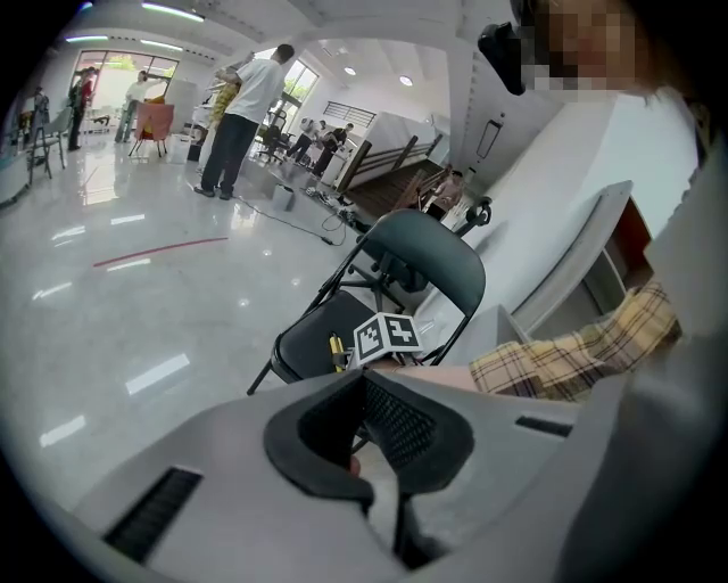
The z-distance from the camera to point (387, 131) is 10.4 ft.
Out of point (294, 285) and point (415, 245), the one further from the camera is point (294, 285).
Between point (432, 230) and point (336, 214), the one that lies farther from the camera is point (336, 214).
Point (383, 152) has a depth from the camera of 11.9 ft.
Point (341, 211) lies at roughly 6.1 ft from the camera.
